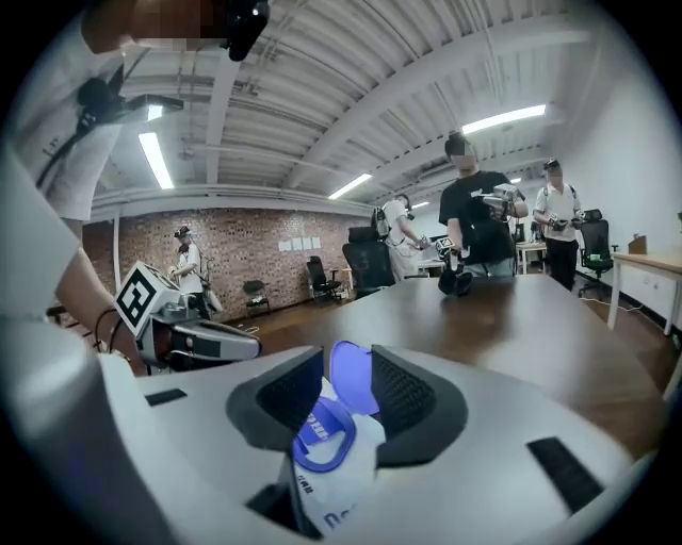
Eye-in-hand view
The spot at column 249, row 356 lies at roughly 0.16 meters from the camera.
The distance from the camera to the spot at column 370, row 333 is 0.39 meters.
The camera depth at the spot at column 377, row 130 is 2.14 meters.
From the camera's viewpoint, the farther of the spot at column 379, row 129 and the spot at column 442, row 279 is the spot at column 379, row 129.
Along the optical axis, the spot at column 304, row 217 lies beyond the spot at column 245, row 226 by 0.96 meters.
